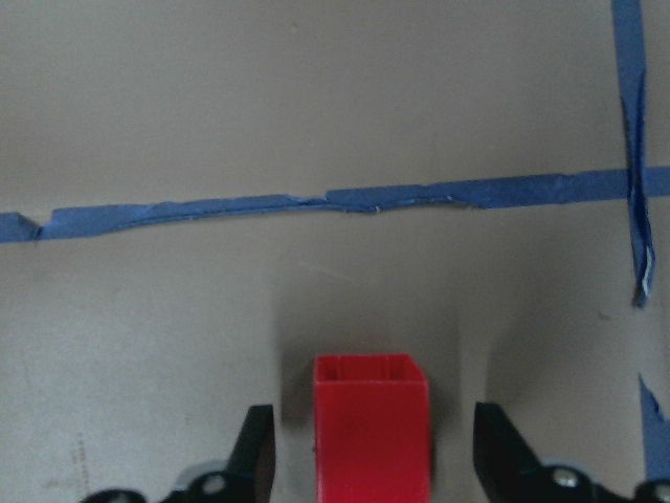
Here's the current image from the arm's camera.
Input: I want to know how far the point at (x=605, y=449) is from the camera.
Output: Roughly 165 mm.
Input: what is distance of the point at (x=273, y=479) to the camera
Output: I'd say 159 mm.
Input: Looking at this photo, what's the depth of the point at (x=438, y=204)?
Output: 163 mm or so.
